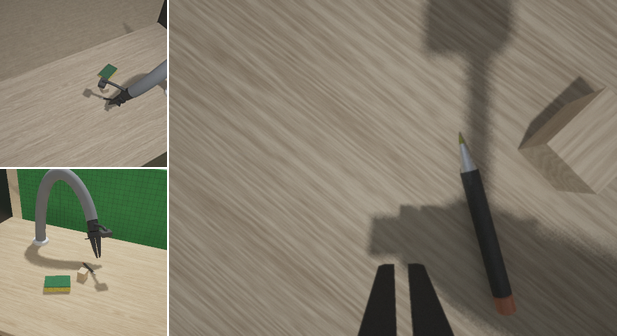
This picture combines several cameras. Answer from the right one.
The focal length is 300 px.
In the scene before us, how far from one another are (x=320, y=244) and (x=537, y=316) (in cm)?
14.5

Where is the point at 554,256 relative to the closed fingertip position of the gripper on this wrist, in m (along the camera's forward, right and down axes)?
(0.047, 0.098, 0.009)

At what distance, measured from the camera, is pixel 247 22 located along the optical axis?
0.653ft

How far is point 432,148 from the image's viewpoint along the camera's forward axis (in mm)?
192

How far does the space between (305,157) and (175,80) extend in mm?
103

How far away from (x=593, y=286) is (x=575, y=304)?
16mm

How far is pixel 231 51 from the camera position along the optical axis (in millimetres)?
199

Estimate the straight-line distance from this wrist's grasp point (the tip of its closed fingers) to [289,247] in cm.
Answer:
8.9

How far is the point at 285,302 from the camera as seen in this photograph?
0.19 metres

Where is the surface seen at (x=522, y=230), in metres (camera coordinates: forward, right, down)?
(0.189, 0.082, 0.040)

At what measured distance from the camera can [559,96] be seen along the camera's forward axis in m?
0.19

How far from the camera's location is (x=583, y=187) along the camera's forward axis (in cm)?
15.5

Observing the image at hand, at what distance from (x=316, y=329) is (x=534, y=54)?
0.740ft

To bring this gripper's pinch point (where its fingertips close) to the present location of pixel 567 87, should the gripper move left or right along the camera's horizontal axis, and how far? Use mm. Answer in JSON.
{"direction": "right", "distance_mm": 108}

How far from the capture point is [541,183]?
189 mm

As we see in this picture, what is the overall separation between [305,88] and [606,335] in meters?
0.25

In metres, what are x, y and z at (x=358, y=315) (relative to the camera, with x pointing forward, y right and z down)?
(0.191, -0.022, 0.095)

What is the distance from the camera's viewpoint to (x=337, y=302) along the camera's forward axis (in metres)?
0.19

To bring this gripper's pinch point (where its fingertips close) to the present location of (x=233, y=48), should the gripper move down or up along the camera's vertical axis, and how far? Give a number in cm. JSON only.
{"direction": "up", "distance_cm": 12.7}

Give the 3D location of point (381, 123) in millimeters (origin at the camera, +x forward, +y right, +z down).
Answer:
(194, -8, -29)

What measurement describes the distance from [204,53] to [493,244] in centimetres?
22.4

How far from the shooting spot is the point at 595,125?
0.15 metres
